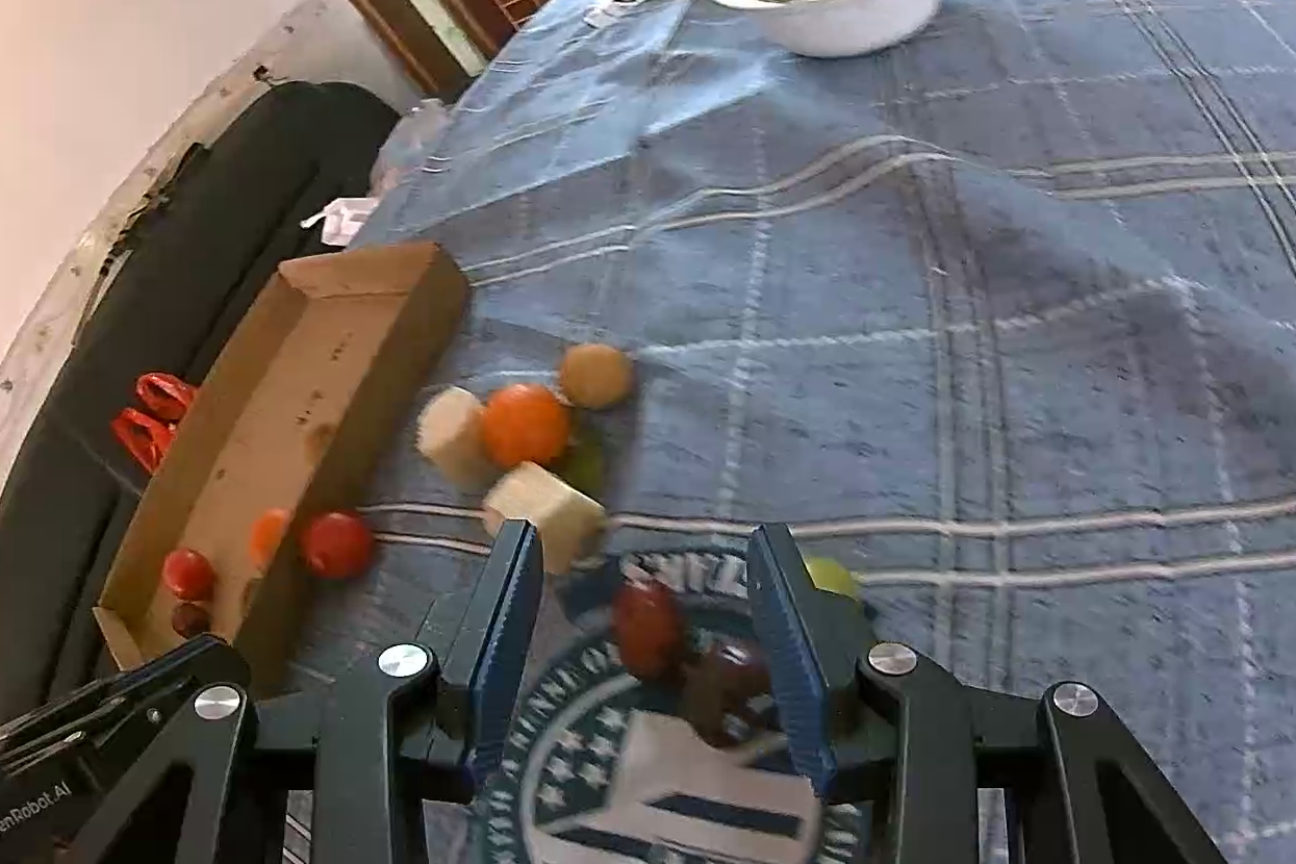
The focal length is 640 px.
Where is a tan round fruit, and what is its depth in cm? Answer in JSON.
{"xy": [594, 374], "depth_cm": 23.8}
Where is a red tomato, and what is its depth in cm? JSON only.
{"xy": [334, 548], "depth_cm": 25.3}
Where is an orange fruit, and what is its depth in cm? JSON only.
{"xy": [525, 421], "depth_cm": 23.2}
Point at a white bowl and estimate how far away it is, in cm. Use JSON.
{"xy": [866, 17], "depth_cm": 28.0}
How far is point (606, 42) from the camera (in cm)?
49.1
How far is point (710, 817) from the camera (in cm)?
14.1
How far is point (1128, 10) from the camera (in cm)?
23.2
